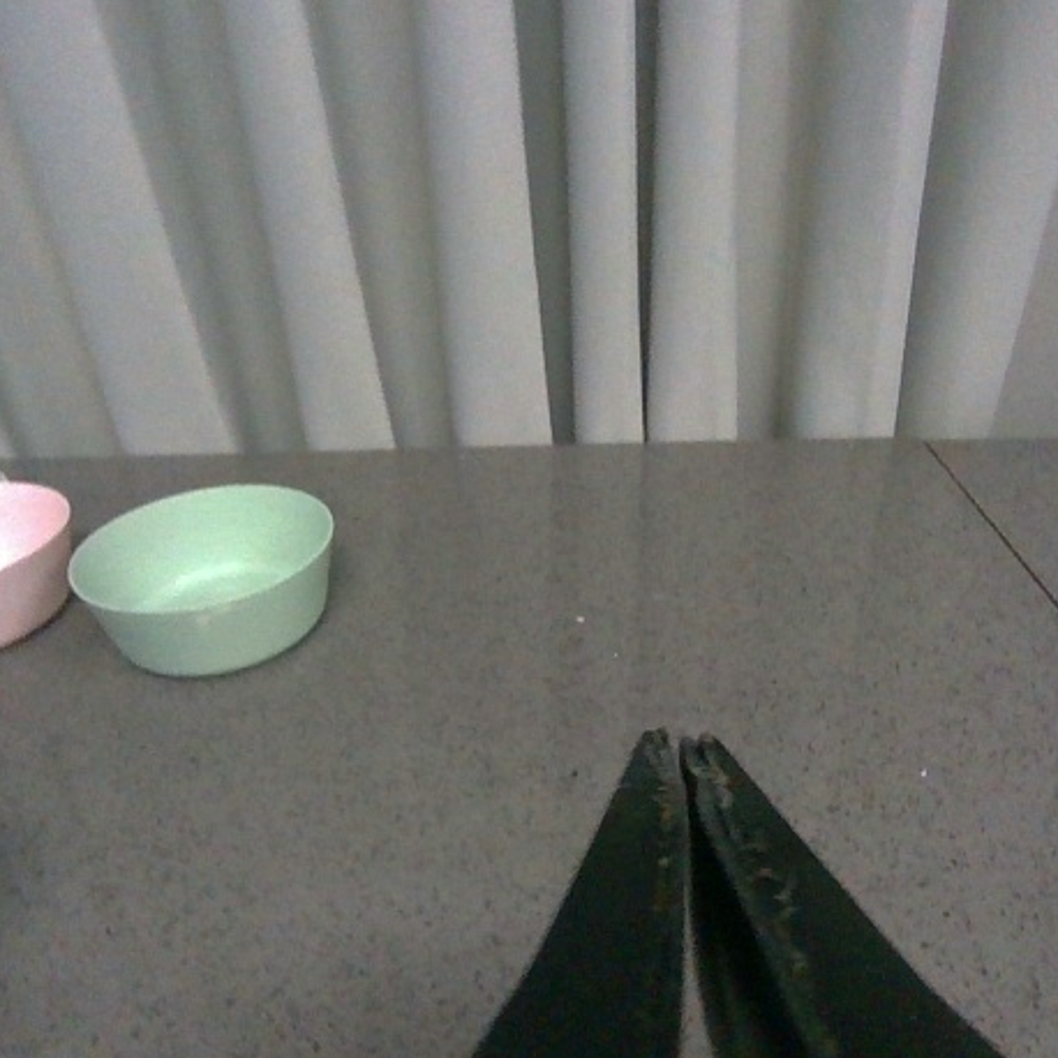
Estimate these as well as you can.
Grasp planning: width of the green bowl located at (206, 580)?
9.9 centimeters.
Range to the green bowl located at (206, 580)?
47.9 centimeters.
